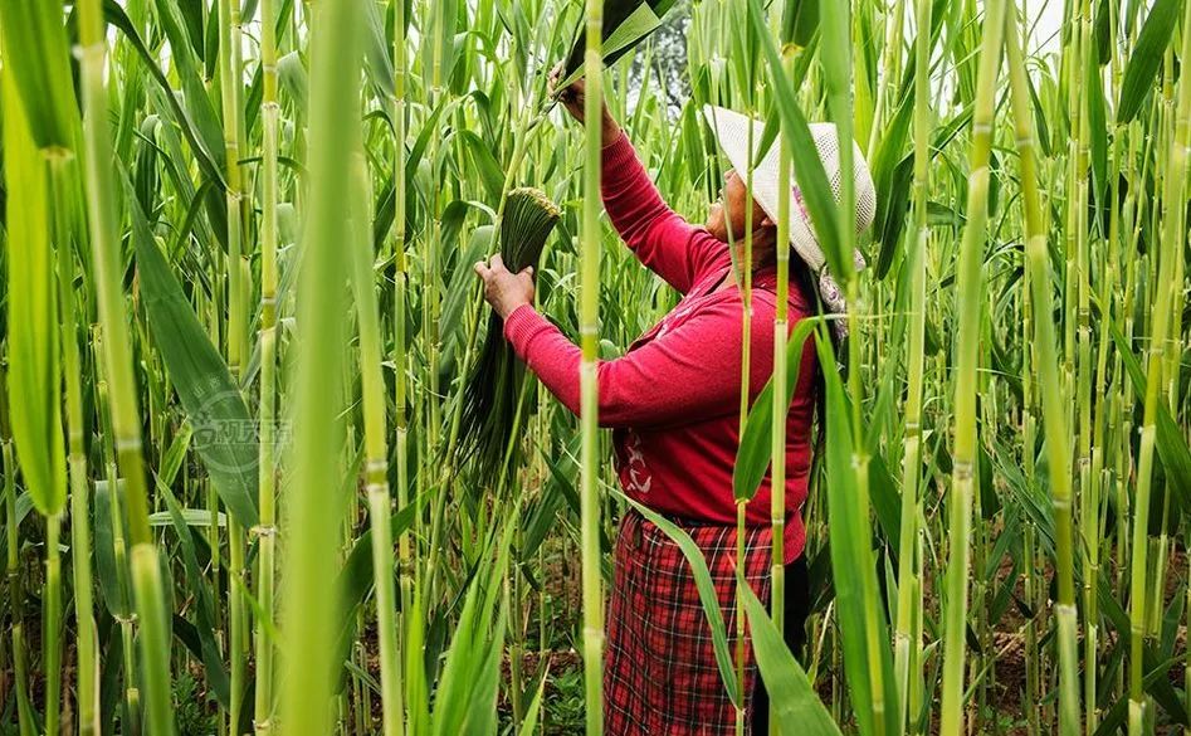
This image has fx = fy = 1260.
Measured in 3D, the distance from the picked leaf bundle seen at <494, 351> to the red long-sleeve shirt seen at <682, 368> is 0.30m.
From the woman seen at <682, 429> to the straw hat seen at <799, 215> it is 0.42m.
In the real scene, pixel <698, 351> and pixel <204, 362> are separated by 0.90m, point to point.
Looking through the camera, the picked leaf bundle seen at <494, 351> is about 2.02m away.
The red long-sleeve shirt seen at <682, 368> lies at roughly 2.04m from the camera.
The estimated depth of the straw hat seen at <799, 215> from the camera is 2.05m.
Between the woman seen at <682, 429> and pixel <337, 72>, the greater distance from the camera belongs to the woman seen at <682, 429>.
Pixel <757, 545> and pixel <337, 72> are 1.51m apart.
